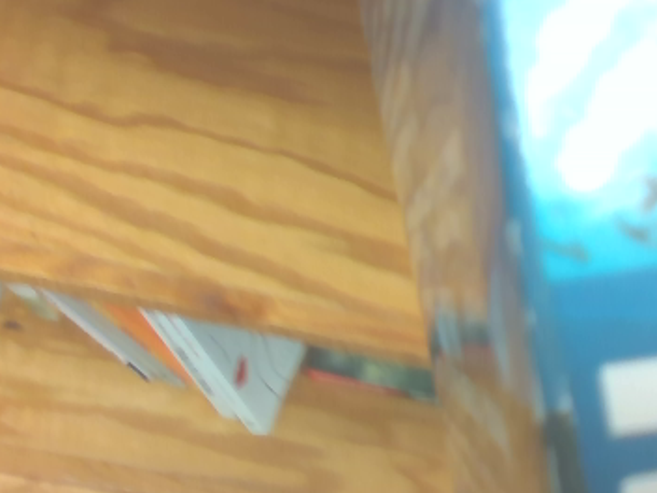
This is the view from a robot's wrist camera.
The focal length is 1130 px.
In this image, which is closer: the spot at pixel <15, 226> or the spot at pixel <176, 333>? The spot at pixel <15, 226>, I think.
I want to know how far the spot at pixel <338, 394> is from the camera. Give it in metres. The depth is 0.975 m.
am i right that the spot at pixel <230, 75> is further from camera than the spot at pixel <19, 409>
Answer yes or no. no
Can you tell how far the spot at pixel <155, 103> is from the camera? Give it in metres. That's 0.645 m.
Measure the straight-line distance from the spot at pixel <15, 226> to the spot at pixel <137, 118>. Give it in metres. I get 0.095 m.
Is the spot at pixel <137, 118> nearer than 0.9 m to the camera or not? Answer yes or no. yes
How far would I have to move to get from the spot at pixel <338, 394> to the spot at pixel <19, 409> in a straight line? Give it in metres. Approximately 0.268 m.
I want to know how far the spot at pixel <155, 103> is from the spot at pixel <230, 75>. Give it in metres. They're about 0.048 m apart.
